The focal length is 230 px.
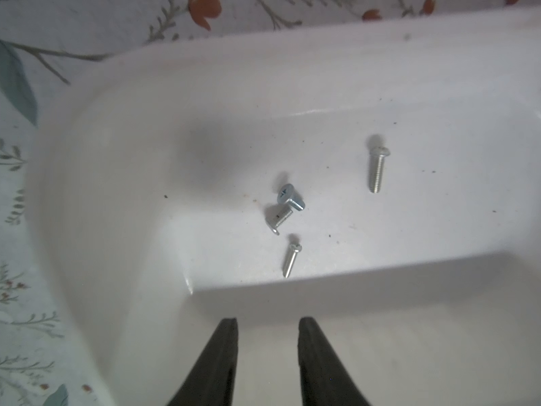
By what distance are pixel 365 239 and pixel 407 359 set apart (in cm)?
7.6

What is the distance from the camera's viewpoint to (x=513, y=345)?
5.27 inches

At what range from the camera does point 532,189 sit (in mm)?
122

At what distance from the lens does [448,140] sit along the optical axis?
0.373ft

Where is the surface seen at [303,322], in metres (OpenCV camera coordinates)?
(0.013, 0.045, 0.092)

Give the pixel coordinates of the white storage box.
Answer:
(173, 88)

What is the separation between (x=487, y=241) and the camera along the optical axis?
133mm

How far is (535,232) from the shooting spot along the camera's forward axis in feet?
0.43

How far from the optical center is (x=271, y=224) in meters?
0.13

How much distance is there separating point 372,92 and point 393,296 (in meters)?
0.12

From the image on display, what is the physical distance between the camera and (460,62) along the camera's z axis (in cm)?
10.4

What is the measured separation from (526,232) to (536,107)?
2.65 inches

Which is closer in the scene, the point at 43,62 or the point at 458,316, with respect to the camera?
the point at 43,62

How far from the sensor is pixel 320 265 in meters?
0.14

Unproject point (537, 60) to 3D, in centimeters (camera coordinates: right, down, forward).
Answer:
(12.4, -6.2, 10.3)

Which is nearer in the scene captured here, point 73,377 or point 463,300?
point 463,300

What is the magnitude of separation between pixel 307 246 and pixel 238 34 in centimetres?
10.6

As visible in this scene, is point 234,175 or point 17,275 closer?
point 234,175
